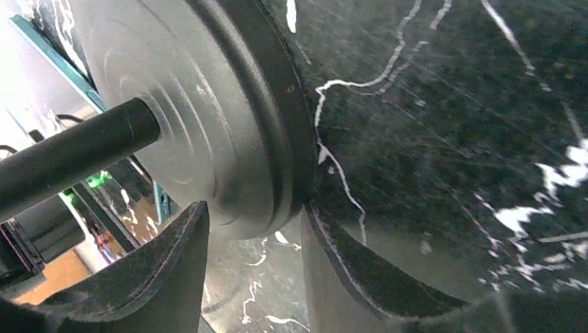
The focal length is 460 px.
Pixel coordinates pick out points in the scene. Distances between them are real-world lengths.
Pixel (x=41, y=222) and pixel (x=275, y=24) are 16 inches apart.
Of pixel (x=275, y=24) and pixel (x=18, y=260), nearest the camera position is pixel (x=275, y=24).
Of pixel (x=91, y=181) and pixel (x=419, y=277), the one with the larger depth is pixel (x=91, y=181).
